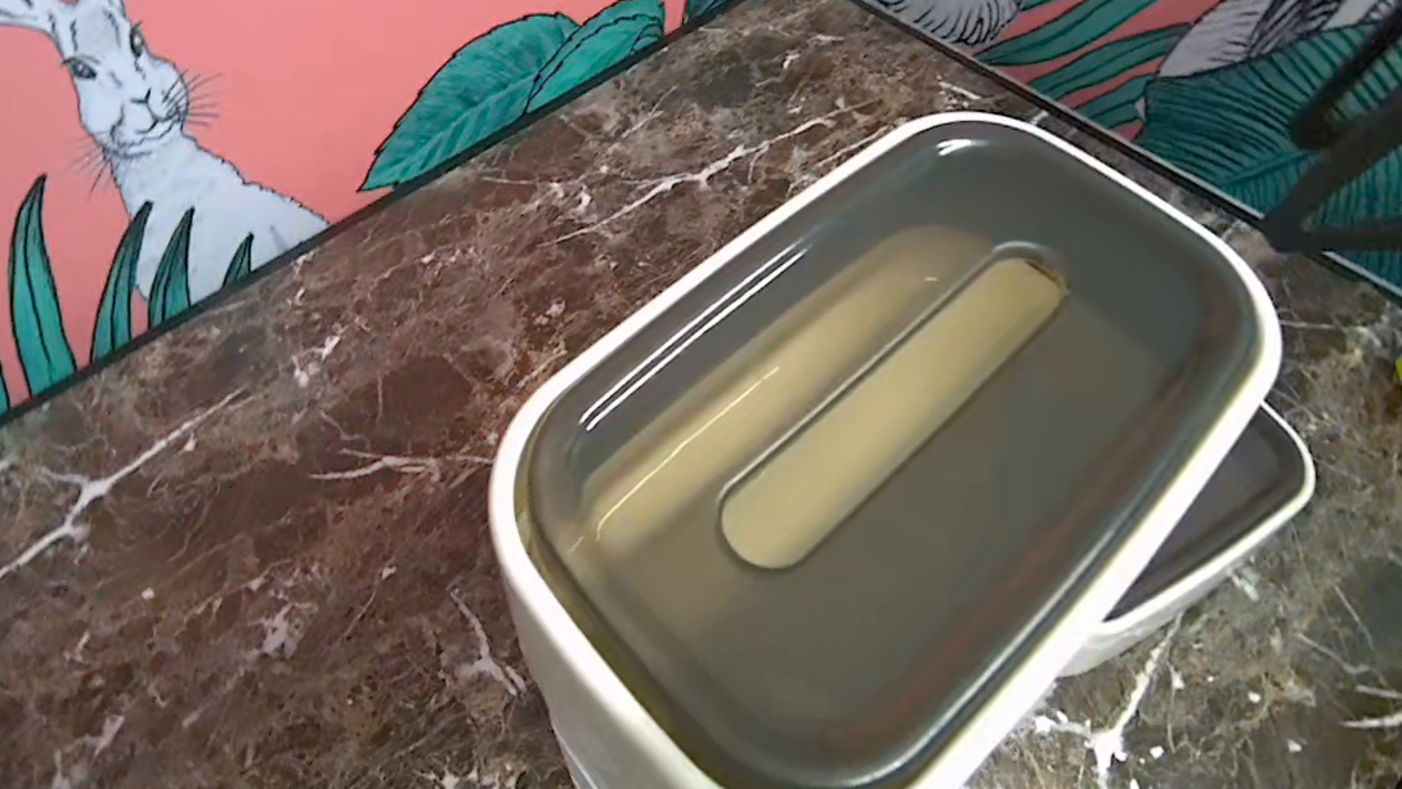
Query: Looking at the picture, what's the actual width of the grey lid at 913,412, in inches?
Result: Maybe 4.2 inches.
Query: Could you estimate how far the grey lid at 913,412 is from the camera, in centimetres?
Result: It's roughly 20.6 centimetres from the lens.
